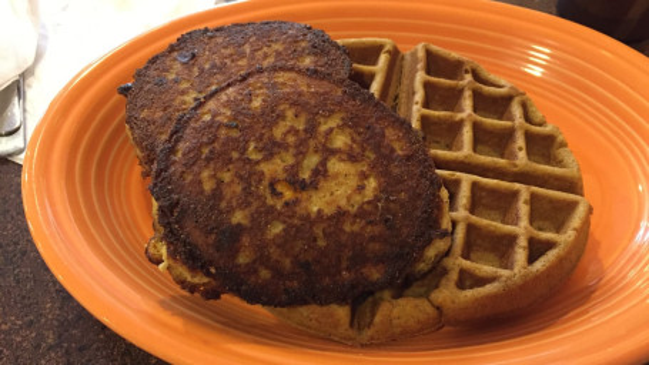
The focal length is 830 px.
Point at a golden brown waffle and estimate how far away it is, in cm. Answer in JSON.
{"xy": [481, 184], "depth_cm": 38.9}
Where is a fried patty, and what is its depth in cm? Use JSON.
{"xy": [297, 190], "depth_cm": 33.8}
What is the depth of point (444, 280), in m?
0.351
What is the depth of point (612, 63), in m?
0.455
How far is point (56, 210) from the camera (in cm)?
37.4
